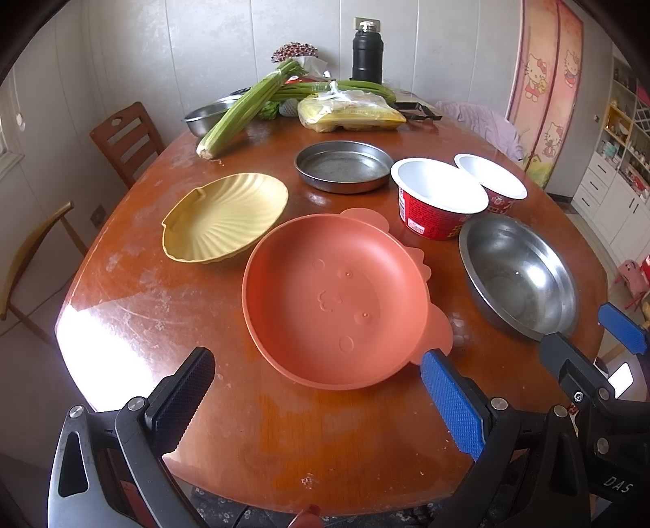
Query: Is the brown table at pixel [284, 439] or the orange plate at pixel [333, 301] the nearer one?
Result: the brown table
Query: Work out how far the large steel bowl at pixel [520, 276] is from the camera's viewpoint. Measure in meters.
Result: about 0.21 m
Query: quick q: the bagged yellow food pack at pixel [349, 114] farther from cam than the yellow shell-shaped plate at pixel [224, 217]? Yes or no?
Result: yes
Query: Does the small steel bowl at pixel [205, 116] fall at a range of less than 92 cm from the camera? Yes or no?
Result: yes
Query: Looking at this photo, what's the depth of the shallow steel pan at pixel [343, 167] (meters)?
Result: about 0.35 m
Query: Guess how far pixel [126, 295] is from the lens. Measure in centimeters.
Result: about 21 cm
